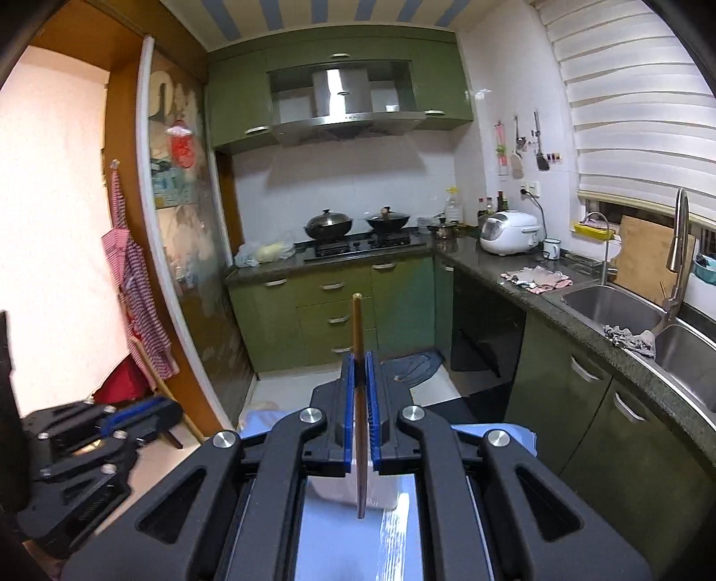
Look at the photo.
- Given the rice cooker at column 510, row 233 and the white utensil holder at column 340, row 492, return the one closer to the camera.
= white utensil holder
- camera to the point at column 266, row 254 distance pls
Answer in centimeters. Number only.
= 174.6
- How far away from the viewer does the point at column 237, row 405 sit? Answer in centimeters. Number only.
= 142.9
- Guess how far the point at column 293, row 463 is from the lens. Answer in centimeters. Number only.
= 6.1
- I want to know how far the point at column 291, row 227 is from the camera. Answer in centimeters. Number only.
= 201.1
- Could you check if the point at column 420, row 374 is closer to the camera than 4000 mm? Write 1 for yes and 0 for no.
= 1
